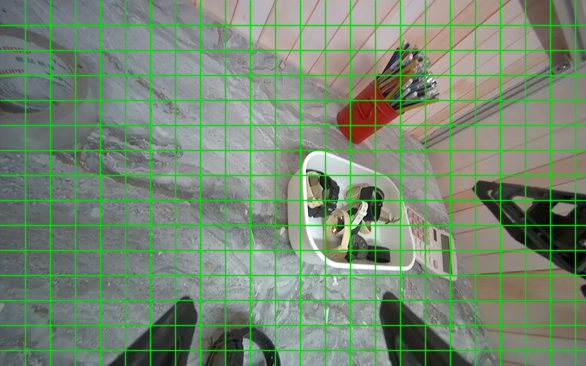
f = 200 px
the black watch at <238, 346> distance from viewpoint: 7 inches.
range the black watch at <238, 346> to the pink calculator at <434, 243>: 19 inches.
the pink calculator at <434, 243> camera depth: 19 inches.
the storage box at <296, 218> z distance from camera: 11 inches.
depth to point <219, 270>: 10 inches.
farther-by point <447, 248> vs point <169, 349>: 16 inches.
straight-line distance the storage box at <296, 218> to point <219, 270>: 4 inches.
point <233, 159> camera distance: 12 inches.
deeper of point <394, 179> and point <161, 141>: Point <394, 179>.
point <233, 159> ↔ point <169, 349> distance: 10 inches.
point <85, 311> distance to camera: 7 inches.
